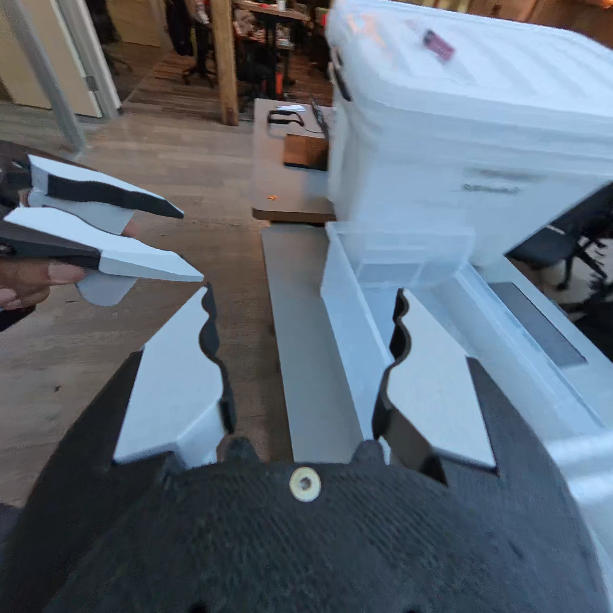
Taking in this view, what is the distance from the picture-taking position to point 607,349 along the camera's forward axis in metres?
0.799

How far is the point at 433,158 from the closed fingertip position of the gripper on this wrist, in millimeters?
413

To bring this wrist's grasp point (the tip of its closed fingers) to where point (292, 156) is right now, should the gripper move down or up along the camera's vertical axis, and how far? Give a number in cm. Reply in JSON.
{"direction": "up", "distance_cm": 57.2}

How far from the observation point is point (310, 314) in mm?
564

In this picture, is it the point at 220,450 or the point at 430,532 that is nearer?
the point at 430,532

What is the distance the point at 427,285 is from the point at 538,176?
0.288m

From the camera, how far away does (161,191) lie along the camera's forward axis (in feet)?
7.014

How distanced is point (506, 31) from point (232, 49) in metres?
3.406

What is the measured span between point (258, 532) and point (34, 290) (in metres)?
0.219

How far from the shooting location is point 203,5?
3.690m

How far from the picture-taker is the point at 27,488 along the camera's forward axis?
863 mm

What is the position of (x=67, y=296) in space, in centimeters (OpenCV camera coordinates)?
(-127.0, -5.5, 136.7)

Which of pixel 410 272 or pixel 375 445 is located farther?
pixel 410 272

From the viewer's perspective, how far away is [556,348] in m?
0.587

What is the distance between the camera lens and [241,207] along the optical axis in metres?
2.137

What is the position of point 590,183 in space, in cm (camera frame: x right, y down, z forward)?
(54.8, -23.7, 49.7)

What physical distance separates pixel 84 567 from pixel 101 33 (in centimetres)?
568.7

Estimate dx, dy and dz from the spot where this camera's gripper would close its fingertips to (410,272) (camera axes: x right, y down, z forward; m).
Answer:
(0.247, -0.067, 0.457)

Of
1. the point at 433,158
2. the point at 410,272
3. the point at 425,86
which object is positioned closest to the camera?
the point at 425,86

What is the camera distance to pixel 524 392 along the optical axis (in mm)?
470

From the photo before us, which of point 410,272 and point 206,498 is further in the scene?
point 410,272

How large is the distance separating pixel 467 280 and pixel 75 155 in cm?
327.1

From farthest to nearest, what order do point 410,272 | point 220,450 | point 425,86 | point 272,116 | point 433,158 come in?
point 272,116
point 220,450
point 410,272
point 433,158
point 425,86

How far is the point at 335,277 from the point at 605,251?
321.9cm

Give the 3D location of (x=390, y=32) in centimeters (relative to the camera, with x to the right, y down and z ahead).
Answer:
(13.1, -42.6, 39.9)

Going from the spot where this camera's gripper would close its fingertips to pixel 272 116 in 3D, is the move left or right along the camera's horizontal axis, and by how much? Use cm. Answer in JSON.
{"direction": "left", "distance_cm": 17.6}

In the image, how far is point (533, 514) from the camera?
1.94 inches
